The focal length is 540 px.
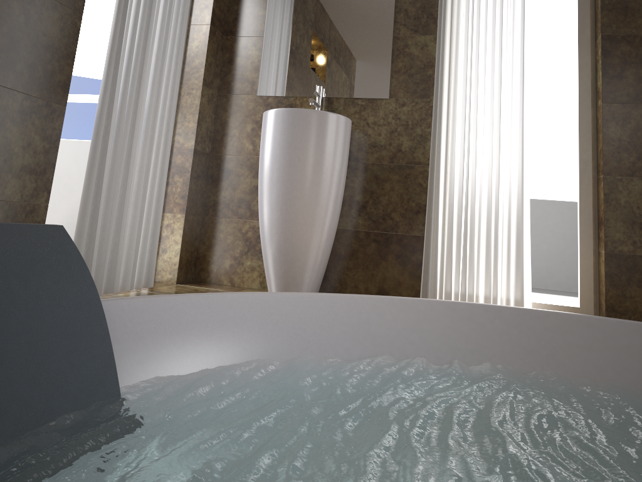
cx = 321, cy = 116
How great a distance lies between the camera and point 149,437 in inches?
27.0

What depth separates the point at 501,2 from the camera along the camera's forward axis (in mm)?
2863

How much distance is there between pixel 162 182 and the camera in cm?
254

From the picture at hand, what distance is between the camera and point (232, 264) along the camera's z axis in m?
2.97

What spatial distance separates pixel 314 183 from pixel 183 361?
1565mm

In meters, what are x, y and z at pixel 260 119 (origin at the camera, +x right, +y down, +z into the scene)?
(-0.35, 0.02, 3.11)

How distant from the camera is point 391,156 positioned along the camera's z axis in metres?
2.87

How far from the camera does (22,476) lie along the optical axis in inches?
21.9

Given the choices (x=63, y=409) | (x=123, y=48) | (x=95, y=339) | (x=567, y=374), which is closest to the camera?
(x=63, y=409)

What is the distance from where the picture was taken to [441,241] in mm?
2678

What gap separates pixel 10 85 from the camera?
176 cm

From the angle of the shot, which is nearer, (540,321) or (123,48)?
(540,321)

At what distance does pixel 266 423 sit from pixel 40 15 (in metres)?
1.62

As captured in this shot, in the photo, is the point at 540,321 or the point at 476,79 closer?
the point at 540,321

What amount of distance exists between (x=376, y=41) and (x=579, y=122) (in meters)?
1.14

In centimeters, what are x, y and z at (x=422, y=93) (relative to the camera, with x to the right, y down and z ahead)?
(55, -12, 290)

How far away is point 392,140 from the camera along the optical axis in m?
2.89

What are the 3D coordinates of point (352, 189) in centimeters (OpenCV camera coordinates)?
(17, 39, 289)

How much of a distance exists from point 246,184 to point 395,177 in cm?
84

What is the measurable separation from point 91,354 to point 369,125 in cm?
223

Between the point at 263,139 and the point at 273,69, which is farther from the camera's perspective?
the point at 273,69

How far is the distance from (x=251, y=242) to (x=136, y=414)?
2.24m

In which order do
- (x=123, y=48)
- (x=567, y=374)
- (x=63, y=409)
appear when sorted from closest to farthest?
(x=63, y=409), (x=567, y=374), (x=123, y=48)
